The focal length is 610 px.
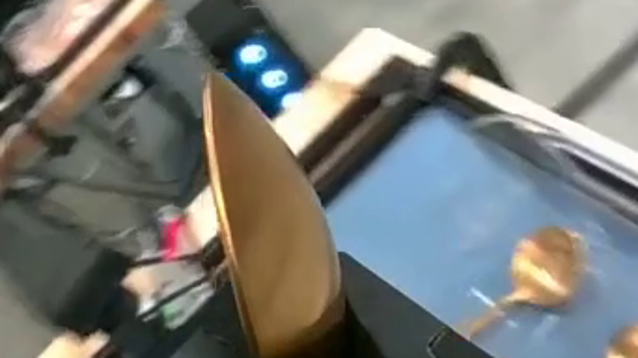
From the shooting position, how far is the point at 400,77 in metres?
0.607

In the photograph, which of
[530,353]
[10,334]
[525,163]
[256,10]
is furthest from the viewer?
[10,334]

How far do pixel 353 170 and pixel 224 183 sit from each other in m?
0.513

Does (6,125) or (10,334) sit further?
(10,334)

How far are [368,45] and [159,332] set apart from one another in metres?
0.393

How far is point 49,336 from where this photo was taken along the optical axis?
241.2cm

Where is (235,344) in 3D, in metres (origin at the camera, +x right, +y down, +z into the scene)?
(-0.010, 0.019, 0.070)

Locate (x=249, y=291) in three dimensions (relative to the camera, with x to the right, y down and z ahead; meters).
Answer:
(-0.008, 0.013, 0.072)

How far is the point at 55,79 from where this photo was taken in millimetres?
1493

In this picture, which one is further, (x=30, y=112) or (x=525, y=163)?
(x=30, y=112)

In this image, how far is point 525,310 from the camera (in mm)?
407

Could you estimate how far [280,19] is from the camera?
2952 millimetres

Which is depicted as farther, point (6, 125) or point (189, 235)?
point (6, 125)

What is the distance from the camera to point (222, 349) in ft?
0.225

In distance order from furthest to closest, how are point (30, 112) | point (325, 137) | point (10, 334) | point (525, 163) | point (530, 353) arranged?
point (10, 334) > point (30, 112) > point (325, 137) > point (525, 163) > point (530, 353)

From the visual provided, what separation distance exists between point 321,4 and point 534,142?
2.424m

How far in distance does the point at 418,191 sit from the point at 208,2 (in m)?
1.845

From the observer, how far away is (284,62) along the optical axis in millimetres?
2052

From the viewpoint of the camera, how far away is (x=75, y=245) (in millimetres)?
528

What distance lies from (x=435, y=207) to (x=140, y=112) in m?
2.611

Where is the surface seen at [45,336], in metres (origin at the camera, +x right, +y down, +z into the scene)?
(-1.143, 0.660, 2.428)

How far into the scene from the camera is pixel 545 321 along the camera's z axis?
39.6cm

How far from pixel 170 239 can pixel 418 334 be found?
2.000 ft
